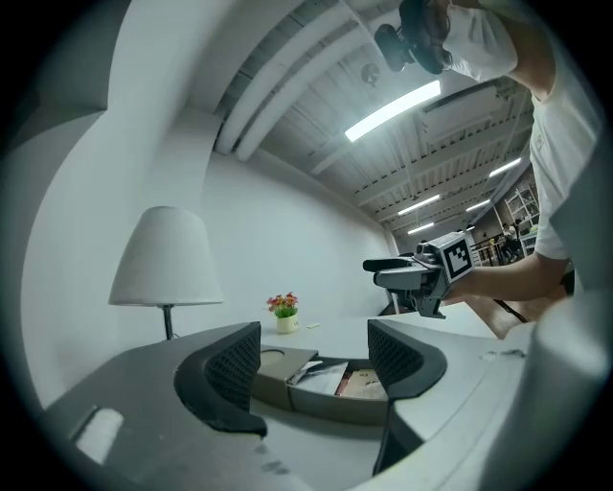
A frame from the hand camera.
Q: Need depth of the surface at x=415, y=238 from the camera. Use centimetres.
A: approximately 517.3 centimetres
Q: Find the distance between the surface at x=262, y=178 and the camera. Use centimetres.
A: approximately 158.9 centimetres
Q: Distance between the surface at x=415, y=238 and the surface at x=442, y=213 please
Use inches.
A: approximately 58.3 inches
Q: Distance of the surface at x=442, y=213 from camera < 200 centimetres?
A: no
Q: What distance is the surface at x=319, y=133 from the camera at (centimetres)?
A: approximately 185.4 centimetres
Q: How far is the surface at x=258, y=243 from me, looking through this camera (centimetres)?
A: approximately 132.5 centimetres
